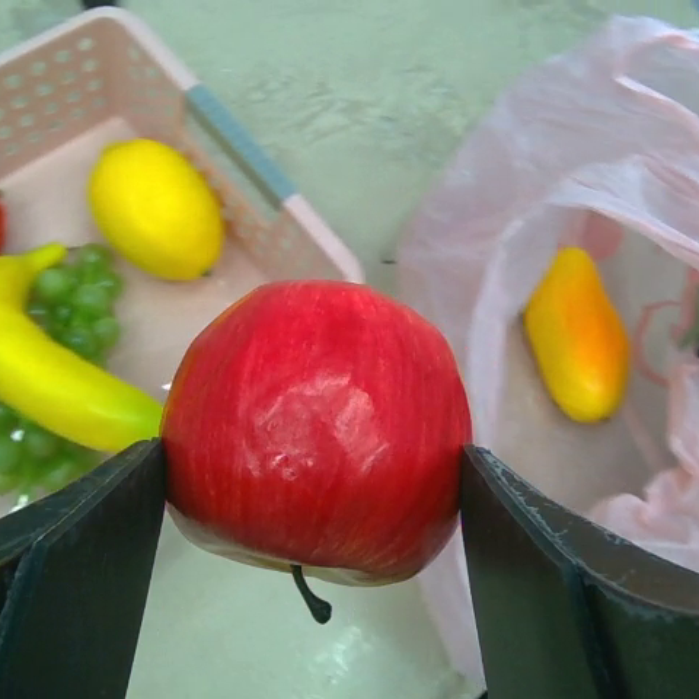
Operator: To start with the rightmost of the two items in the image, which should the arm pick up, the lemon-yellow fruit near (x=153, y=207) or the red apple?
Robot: The red apple
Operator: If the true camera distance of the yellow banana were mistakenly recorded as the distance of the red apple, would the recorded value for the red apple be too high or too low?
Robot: Too high
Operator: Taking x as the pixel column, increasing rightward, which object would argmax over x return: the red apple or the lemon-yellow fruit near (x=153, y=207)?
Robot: The red apple
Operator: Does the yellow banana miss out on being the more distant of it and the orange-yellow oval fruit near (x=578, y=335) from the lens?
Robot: Yes
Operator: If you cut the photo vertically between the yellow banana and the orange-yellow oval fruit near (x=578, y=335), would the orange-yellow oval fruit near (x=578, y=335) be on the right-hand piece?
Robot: Yes
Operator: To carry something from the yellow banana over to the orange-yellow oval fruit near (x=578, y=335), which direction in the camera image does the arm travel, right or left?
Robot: Right
